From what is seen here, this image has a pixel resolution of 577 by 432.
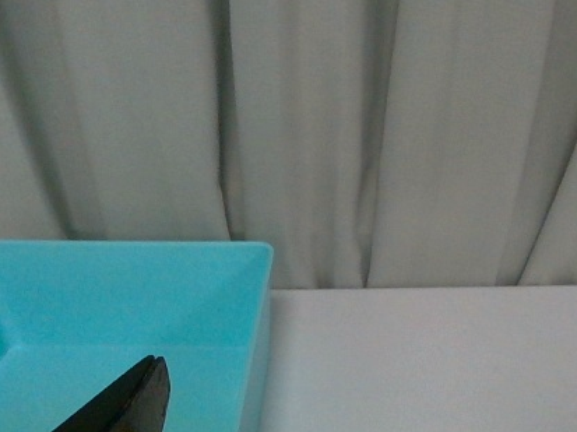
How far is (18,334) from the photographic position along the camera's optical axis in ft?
1.567

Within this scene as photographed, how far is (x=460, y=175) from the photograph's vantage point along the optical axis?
0.456 metres

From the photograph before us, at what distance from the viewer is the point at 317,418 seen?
39.9 centimetres

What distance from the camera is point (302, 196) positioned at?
0.475 meters

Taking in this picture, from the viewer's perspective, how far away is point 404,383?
16.73 inches

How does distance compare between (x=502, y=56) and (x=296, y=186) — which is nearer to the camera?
(x=502, y=56)

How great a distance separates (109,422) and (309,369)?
37.6cm

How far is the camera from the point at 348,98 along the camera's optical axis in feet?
1.396

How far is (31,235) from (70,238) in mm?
31

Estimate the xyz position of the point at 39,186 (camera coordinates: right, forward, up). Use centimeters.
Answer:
(-20.1, 47.0, 2.3)

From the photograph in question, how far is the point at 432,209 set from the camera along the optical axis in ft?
1.563

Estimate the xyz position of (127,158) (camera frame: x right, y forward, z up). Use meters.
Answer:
(-0.126, 0.454, 0.045)

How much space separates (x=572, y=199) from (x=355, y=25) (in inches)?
9.41

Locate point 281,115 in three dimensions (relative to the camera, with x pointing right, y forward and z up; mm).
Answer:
(-5, 432, 76)

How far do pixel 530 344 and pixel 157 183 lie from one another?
340mm

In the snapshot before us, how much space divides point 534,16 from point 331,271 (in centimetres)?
27.5

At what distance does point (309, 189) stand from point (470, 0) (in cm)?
18.9

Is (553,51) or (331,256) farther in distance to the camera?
(331,256)

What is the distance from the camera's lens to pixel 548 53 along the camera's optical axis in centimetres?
41.3

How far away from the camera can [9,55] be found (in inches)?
16.87
